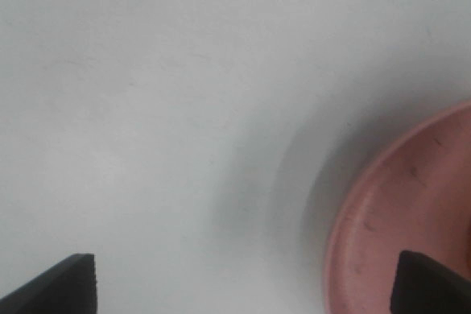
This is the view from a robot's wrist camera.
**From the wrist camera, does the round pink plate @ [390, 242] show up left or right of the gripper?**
Hmm, right.

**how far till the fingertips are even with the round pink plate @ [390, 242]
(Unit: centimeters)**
Around 9.6 cm to go.

